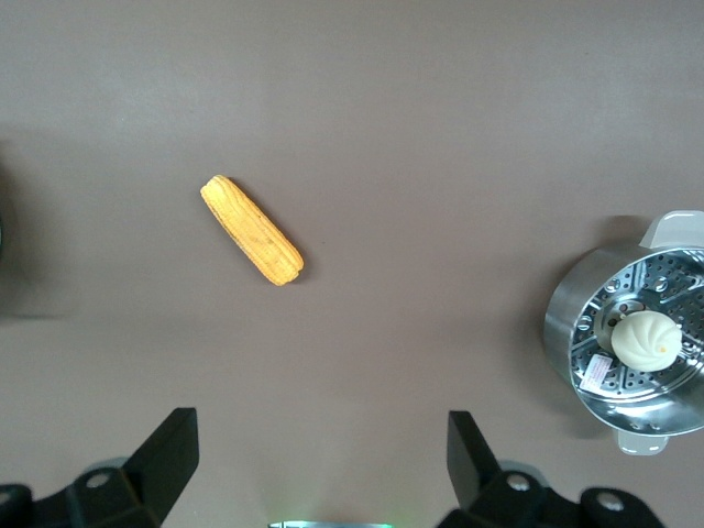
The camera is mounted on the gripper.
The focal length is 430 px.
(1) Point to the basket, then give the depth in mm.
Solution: (x=572, y=331), 490 millimetres
